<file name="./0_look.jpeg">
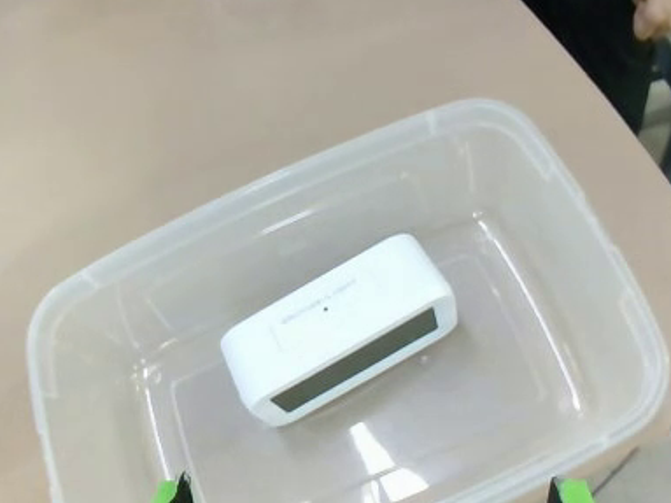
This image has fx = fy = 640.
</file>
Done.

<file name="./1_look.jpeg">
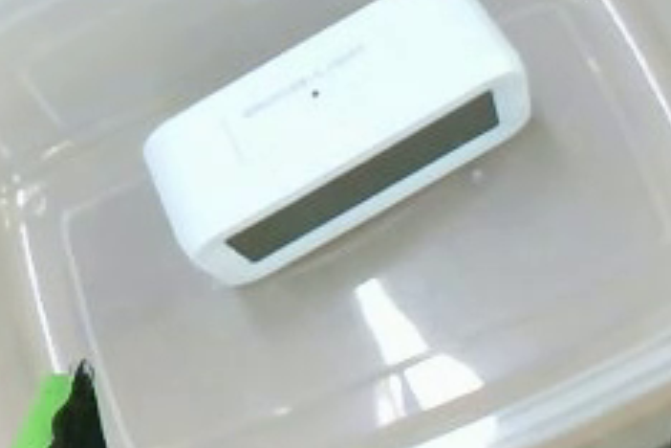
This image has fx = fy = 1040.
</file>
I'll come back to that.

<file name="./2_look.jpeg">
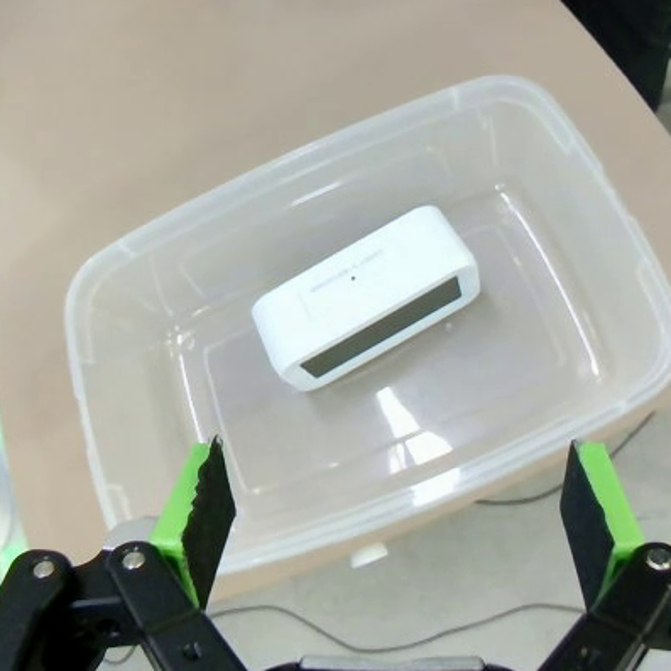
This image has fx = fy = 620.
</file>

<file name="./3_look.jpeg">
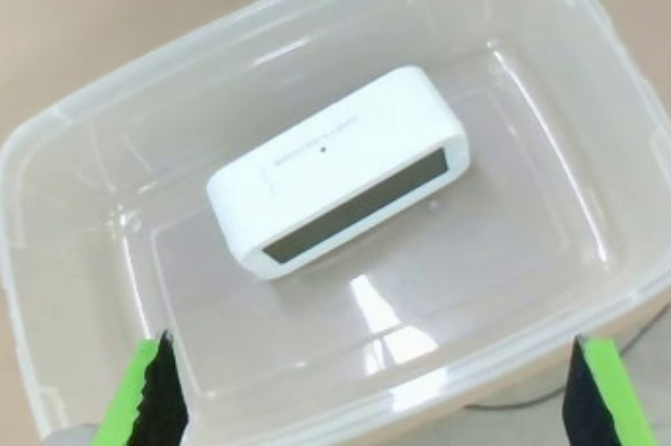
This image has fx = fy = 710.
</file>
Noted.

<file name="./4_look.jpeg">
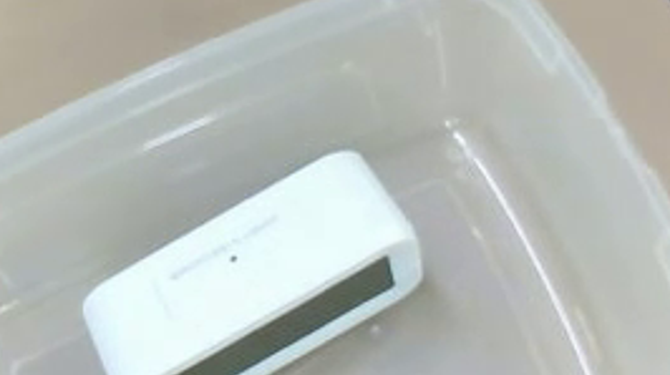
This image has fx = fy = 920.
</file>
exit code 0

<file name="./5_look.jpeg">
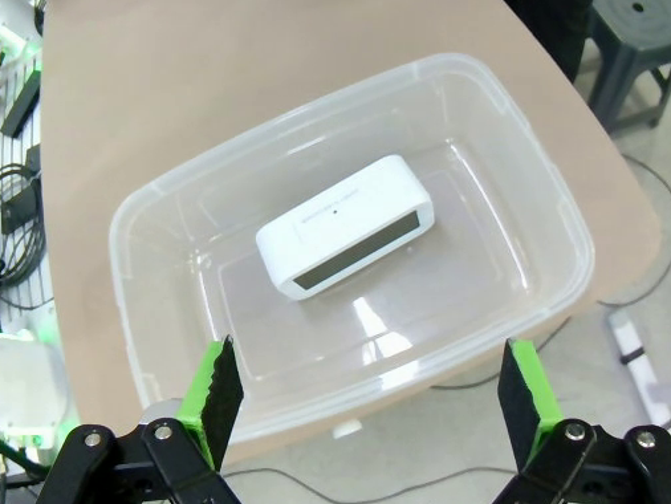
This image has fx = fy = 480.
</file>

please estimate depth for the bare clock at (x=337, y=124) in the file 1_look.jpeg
14 inches.
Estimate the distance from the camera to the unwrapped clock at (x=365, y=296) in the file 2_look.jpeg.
14 inches.
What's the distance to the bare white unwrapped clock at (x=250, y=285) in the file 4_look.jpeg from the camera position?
14 inches.
